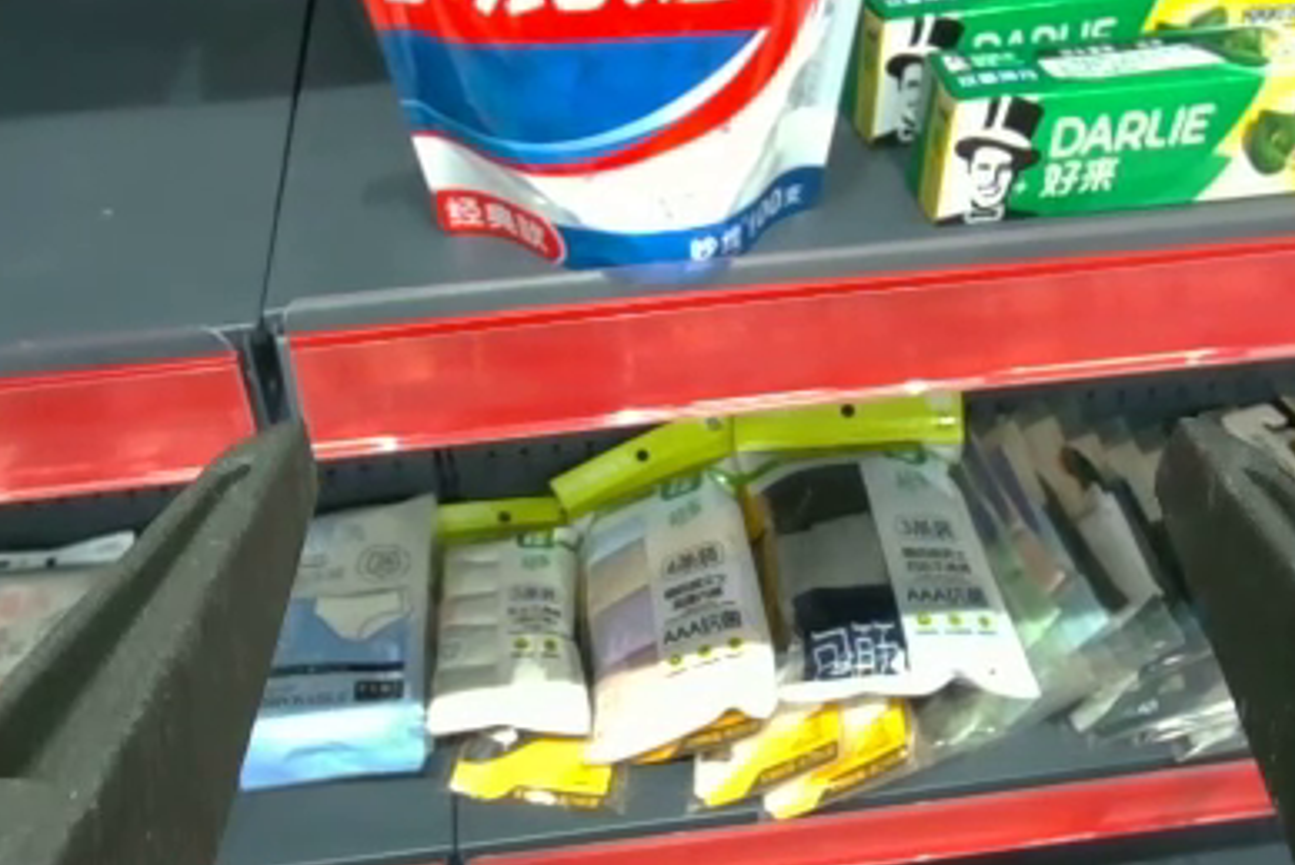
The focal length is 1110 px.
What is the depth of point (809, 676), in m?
0.634
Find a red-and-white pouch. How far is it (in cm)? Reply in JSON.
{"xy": [602, 48], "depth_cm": 27.9}
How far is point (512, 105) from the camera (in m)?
0.291
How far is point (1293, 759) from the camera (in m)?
0.103
